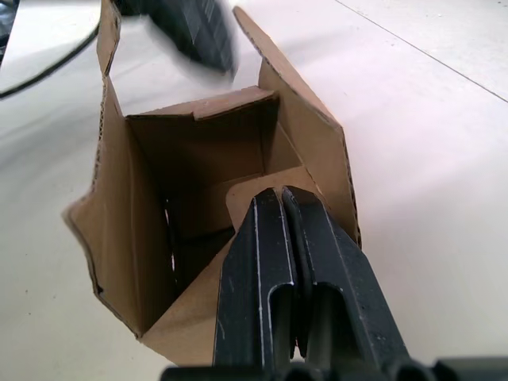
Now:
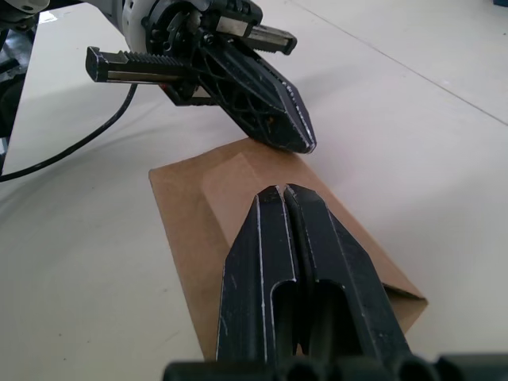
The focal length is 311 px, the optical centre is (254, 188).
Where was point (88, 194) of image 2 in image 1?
[60, 154]
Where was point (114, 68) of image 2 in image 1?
moved
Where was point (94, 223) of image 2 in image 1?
[64, 182]
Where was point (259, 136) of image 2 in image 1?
moved
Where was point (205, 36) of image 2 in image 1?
out of view
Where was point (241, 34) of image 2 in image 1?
out of view
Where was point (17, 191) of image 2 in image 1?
out of view
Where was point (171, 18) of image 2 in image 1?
out of view
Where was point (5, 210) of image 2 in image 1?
out of view
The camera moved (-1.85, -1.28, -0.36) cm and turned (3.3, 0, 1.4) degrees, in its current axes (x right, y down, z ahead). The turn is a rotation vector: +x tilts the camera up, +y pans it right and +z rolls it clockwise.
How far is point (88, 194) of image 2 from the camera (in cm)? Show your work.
Match in image 1: (60, 154)
Lens distortion: small
With the camera's turn undone = (60, 154) rotated by (-3.3, 0, -1.4) degrees = (60, 177)
Shift in x = 60 − 88 = -28 px
Pixels from centre = 60 − 254 = -194 px
Depth = (focal length × move right − pixels from centre × move ahead) / shift = (311 × (-1.85) − (-194) × (-0.36)) / (-28) = (-575.35 − 69.84) / (-28) = -645.19 / (-28) = 23.0 cm
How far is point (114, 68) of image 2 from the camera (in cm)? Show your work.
Match in image 1: it moved, so can't triangulate
Depth ≈ 13.5 cm
